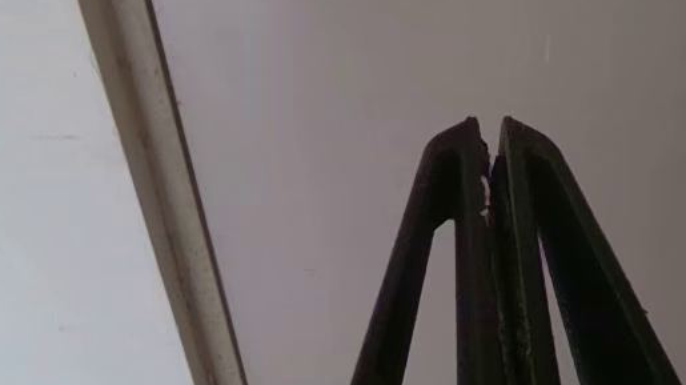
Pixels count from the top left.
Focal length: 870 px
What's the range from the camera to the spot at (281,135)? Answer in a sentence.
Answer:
It's about 634 mm away.
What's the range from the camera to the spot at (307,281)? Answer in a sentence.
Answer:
It's about 727 mm away.
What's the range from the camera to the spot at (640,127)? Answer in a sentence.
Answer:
It's about 600 mm away.
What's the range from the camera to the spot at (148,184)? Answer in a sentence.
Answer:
It's about 658 mm away.
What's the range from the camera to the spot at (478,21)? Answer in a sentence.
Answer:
It's about 562 mm away.
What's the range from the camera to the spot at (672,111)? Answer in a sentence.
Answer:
It's about 590 mm away.
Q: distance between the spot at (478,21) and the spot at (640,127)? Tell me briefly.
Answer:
Close to 144 mm.
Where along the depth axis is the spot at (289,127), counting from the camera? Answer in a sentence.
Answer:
The depth is 629 mm.
